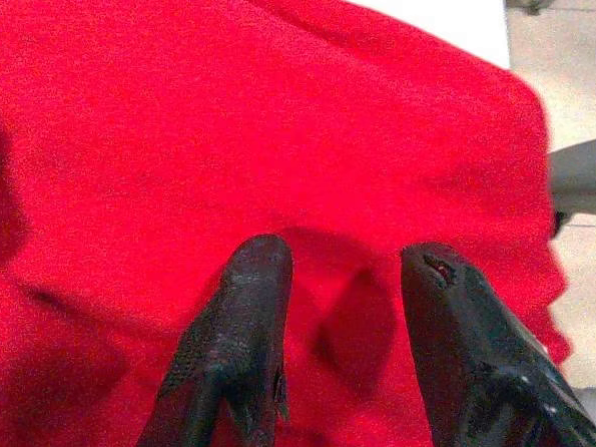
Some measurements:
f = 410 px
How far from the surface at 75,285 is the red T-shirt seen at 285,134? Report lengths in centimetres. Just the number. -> 6.9
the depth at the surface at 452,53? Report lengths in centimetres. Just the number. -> 13.3
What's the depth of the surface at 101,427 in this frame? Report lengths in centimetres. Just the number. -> 10.3
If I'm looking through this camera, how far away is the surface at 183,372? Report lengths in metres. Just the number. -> 0.060
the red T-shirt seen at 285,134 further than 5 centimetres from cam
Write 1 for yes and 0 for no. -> 1
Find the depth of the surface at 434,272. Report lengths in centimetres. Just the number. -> 8.0
